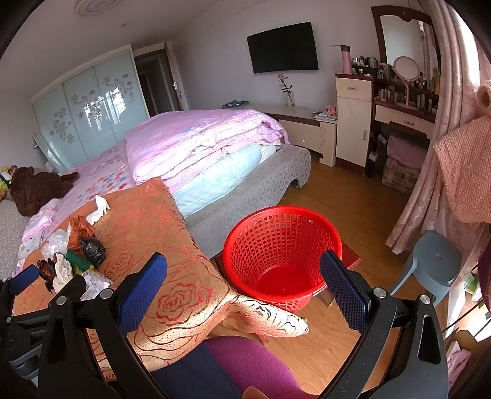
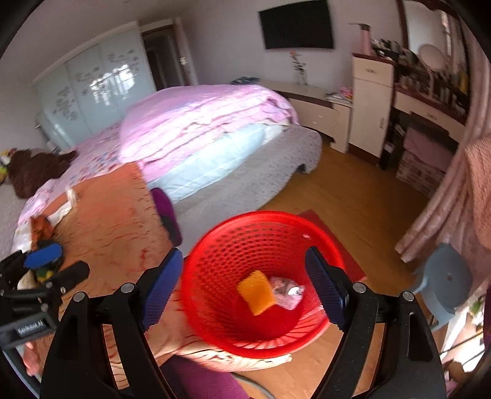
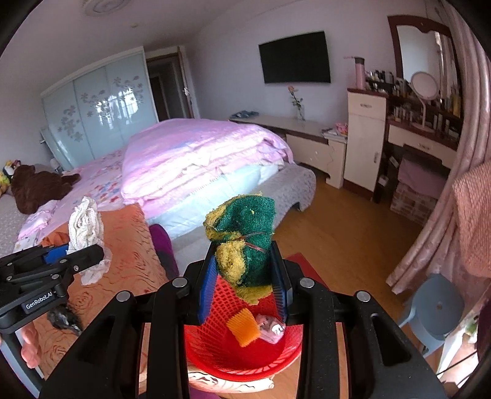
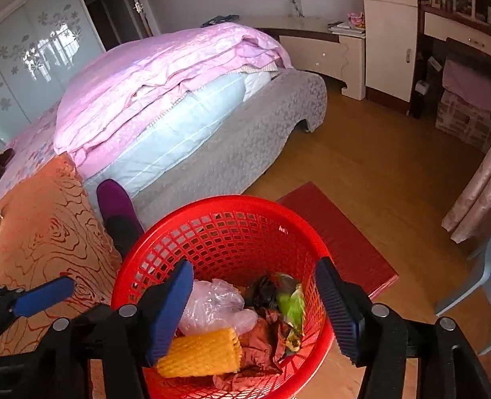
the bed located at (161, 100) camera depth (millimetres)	693
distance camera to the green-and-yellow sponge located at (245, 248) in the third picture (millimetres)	102
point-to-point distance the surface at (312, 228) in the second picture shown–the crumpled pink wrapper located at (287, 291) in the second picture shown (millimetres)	147
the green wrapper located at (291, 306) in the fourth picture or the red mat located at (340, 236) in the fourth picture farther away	red mat
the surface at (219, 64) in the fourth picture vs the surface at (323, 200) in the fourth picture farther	surface at (219, 64) in the fourth picture
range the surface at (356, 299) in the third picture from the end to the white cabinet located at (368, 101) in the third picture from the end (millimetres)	1321
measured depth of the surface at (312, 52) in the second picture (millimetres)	1281
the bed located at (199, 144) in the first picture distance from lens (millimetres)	843
